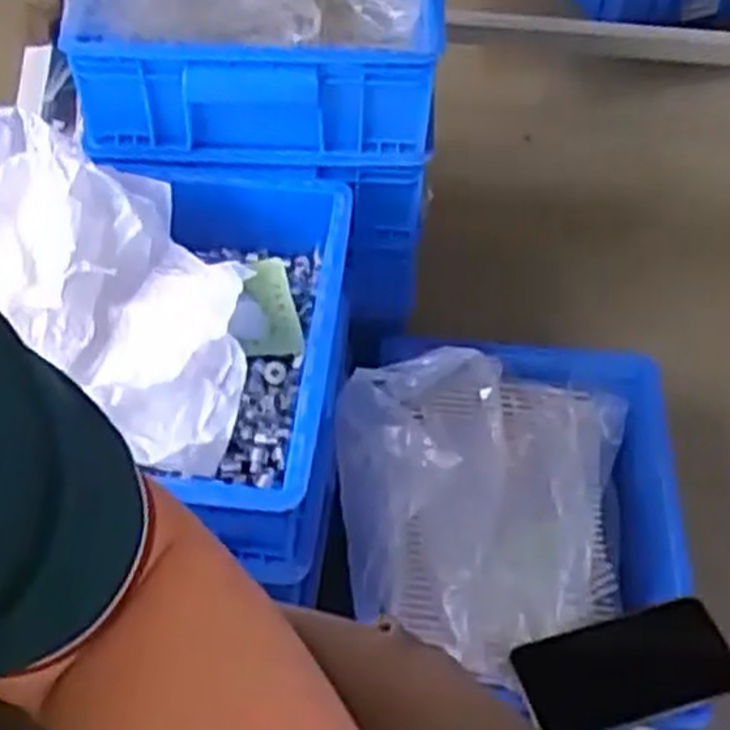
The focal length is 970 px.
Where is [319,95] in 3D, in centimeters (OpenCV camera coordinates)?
(-3.6, -21.2, 74.6)

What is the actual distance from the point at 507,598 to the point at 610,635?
0.079 metres

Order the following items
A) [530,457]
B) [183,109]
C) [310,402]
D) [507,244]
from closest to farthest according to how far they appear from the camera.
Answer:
[310,402], [183,109], [530,457], [507,244]

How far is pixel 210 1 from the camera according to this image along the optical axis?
782 millimetres

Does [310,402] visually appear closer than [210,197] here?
Yes

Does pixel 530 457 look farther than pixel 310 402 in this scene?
Yes

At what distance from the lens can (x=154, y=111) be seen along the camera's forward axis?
29.57 inches

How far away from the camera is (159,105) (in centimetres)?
74.5

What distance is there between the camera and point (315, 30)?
0.754 m

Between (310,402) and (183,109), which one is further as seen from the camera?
(183,109)

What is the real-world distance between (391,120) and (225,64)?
0.141m

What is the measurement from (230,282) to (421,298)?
849 millimetres

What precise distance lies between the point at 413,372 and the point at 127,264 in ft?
0.736

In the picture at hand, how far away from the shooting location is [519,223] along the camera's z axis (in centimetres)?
138.0

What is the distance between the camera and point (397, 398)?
71.9cm

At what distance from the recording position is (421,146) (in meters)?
0.786

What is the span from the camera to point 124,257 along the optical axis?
0.700 metres

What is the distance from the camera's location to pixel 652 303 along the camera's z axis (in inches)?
56.67

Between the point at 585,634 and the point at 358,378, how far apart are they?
259 millimetres

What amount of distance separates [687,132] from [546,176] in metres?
0.189

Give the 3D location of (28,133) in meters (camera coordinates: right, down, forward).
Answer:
(-0.246, -0.168, 0.681)

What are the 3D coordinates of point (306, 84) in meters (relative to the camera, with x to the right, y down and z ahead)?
(-0.046, -0.219, 0.738)

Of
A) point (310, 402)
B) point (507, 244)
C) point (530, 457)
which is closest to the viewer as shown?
point (310, 402)
